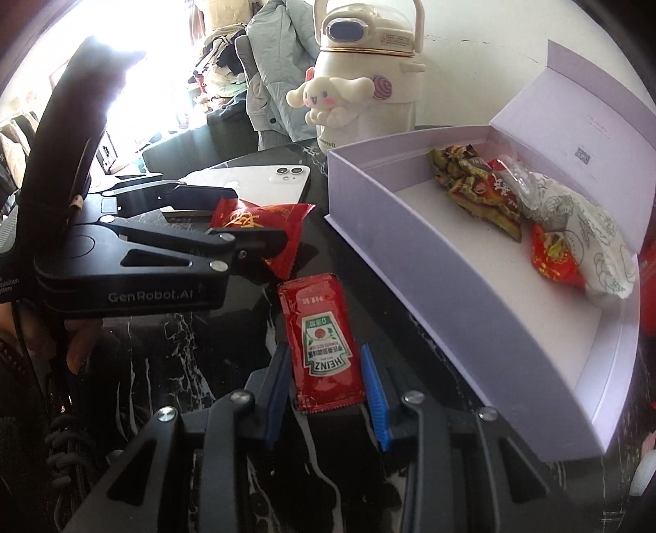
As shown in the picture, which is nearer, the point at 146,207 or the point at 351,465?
the point at 351,465

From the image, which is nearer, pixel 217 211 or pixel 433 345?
pixel 433 345

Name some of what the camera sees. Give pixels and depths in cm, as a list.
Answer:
- red Heinz ketchup sachet [324,344]: 12.8 cm
- open white box [451,307]: 10.9 cm

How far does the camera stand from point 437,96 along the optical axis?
0.543 meters

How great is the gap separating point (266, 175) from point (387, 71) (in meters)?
0.144

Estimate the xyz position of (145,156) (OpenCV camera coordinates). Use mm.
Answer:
(-701, -494, 697)

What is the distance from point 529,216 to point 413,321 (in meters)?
0.142

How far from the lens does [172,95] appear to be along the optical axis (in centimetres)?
214.3

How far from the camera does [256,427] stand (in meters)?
0.066

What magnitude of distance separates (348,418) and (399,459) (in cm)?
3.5

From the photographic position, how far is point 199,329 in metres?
0.143

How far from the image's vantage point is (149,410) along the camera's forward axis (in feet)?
0.366

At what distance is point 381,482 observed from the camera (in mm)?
92

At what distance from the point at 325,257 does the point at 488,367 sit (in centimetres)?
12.1

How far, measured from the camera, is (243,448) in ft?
0.198

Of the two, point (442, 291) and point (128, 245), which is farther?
point (442, 291)

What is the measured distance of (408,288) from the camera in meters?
0.138

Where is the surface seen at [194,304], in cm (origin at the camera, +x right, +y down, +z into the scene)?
(-5.3, 0.8, 9.2)
